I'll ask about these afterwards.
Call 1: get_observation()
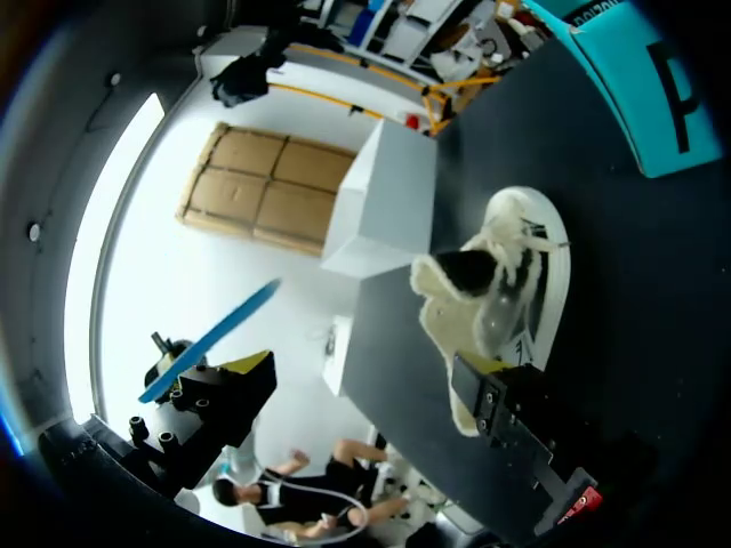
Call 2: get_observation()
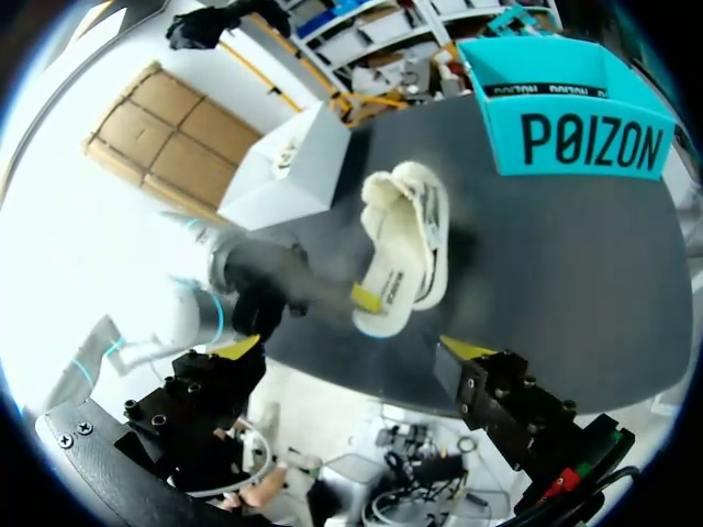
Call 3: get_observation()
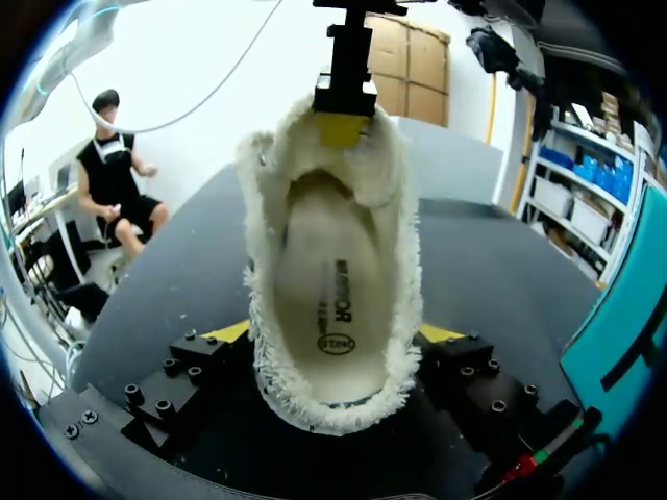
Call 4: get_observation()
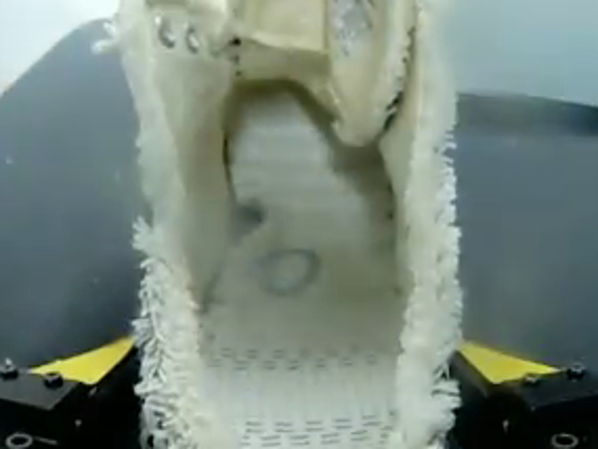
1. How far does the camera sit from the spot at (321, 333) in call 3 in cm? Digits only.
10.7
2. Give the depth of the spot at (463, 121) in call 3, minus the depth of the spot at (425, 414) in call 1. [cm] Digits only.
105.2
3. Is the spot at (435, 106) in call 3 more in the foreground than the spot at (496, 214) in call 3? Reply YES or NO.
NO
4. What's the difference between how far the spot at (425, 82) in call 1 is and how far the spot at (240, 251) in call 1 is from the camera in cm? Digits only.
31.2
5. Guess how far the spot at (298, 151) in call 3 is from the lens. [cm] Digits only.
11.5
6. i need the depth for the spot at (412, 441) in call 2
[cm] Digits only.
70.4
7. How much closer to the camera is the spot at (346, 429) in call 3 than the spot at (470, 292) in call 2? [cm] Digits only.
22.9
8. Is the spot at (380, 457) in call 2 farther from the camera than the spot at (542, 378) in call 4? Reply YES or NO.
YES
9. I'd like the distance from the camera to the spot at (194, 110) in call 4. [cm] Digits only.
14.2
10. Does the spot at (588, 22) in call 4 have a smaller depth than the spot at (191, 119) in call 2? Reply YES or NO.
YES
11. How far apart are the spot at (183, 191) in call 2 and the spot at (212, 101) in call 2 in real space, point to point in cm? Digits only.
74.9
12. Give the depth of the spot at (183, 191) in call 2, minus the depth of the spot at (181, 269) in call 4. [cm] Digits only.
99.6
